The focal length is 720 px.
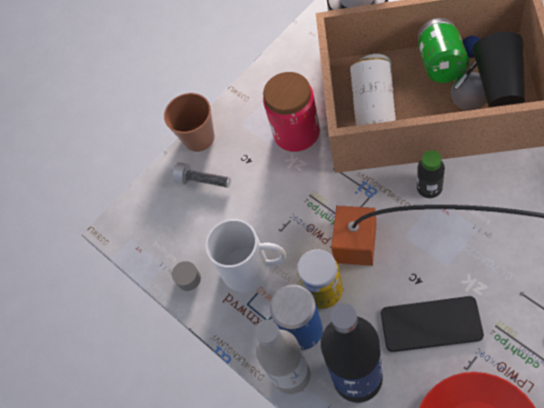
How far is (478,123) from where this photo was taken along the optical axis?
44.61 inches

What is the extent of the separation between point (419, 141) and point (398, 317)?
0.950 feet

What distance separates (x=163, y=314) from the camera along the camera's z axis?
2.20m

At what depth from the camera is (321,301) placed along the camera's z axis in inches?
43.46

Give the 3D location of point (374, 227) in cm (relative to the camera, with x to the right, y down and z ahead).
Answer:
(16.4, 3.8, 114.3)

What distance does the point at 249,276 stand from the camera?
44.30 inches

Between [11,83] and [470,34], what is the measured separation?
6.430ft

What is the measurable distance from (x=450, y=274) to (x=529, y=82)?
395 millimetres

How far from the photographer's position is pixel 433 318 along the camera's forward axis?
1099mm

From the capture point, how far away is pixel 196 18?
2.72 meters

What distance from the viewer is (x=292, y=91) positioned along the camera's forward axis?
1.18 metres

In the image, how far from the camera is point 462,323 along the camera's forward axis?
1.09 metres

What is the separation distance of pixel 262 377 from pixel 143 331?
114.6 cm

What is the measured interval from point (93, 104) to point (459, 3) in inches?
66.22

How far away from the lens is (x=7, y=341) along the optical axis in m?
2.24

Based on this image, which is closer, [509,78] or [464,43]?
[509,78]

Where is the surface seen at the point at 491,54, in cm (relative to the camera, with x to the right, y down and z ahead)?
(35.5, -24.0, 115.1)

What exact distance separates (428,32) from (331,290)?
484 millimetres

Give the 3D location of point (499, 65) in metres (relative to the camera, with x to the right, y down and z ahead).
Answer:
(0.364, -0.221, 1.142)
